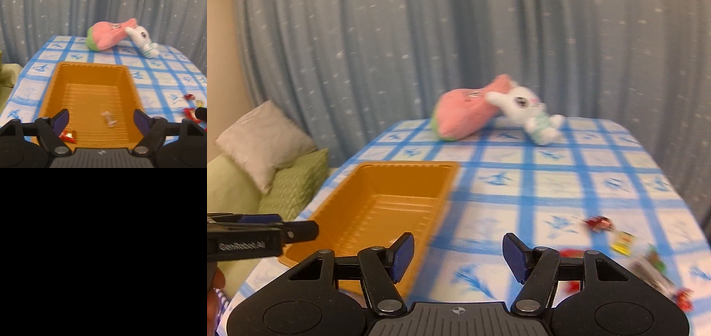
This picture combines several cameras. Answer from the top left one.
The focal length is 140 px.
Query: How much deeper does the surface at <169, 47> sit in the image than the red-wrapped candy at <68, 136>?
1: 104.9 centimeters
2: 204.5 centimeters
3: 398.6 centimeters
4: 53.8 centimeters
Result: 4
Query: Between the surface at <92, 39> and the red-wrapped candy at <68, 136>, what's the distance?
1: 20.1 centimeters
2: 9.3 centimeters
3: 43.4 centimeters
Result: 3
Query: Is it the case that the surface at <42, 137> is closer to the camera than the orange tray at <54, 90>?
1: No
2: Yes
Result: 2
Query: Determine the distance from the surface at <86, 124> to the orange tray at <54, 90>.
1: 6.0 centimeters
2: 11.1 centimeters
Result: 2
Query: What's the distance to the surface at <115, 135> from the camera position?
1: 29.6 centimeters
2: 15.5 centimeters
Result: 1
